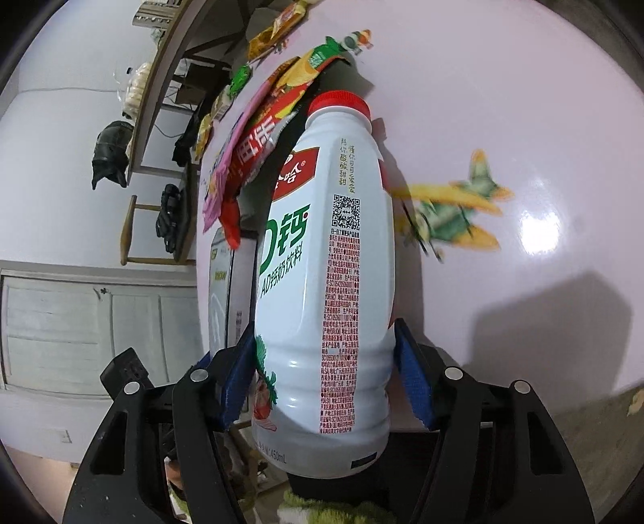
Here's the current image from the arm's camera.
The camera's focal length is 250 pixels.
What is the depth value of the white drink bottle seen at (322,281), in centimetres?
~9.1 centimetres
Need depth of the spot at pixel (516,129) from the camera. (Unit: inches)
~3.1 inches
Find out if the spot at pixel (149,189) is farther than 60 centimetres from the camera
Yes
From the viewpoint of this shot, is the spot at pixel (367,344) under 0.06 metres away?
No
